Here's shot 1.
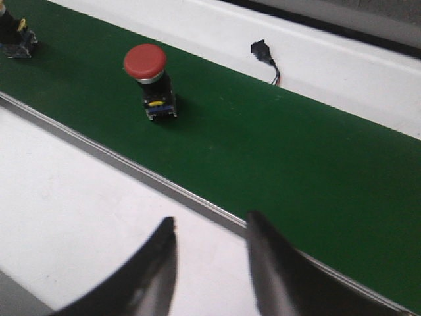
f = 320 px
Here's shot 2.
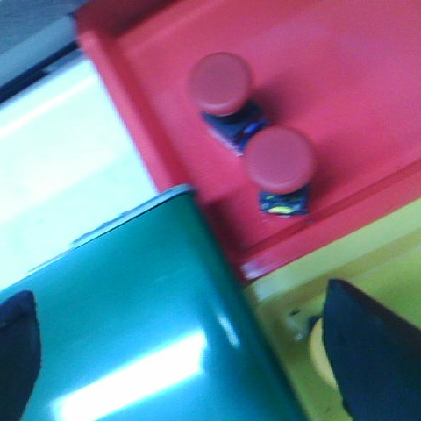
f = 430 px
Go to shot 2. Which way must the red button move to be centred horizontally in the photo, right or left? left
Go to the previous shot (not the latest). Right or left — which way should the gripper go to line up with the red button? left
